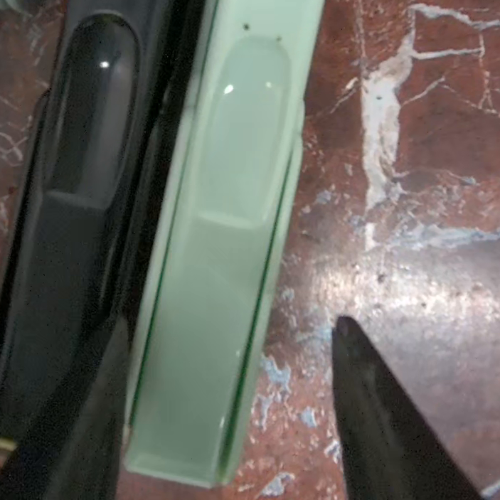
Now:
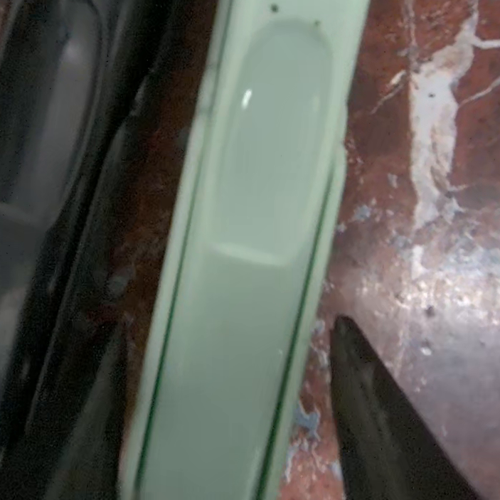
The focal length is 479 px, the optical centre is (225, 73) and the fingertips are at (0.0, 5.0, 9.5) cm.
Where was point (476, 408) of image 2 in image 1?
[419, 359]
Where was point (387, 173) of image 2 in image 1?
[343, 163]
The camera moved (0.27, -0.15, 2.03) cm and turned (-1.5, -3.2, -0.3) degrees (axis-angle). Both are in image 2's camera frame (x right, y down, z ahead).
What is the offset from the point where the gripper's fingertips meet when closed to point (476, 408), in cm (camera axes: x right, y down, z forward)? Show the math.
Same point in image 1: (419, 359)
Lens distortion: small
Corrected for the turn = (419, 359) rotated by (1.5, 3.2, 0.3) degrees = (446, 350)
Parallax in y = 350 - 408 = -58 px
Pixels from centre = 350 - 73 = 277 px
Depth = (focal length × move down - pixels from centre × move ahead) / parallax = (479 × (-0.15) - 277 × 2.03) / (-58) = (-71.85 - 562.31) / (-58) = -634.16 / (-58) = 10.9 cm
Right of the camera ≈ 5.7 cm
Down from the camera ≈ 7.2 cm
Offset = (right, down, depth) - fingertips = (5.7, 7.2, 10.9) - (0.0, 5.0, 9.5) = (5.7, 2.2, 1.4) cm
Is that point where the fingertips would close? no
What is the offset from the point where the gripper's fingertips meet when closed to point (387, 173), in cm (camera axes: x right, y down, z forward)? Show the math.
Same point in image 1: (343, 163)
Lens distortion: small
Corrected for the turn = (343, 163) rotated by (1.5, 3.2, 0.3) degrees = (371, 152)
Parallax in y = 152 - 173 = -21 px
Pixels from centre = 152 - 73 = 79 px
Depth = (focal length × move down - pixels from centre × move ahead) / parallax = (479 × (-0.15) - 79 × 2.03) / (-21) = (-71.85 - 160.37) / (-21) = -232.22 / (-21) = 11.1 cm
Right of the camera ≈ 3.7 cm
Down from the camera ≈ 2.1 cm
Offset = (right, down, depth) - fingertips = (3.7, 2.1, 11.1) - (0.0, 5.0, 9.5) = (3.7, -2.9, 1.6) cm
Is that point where the fingertips would close? no
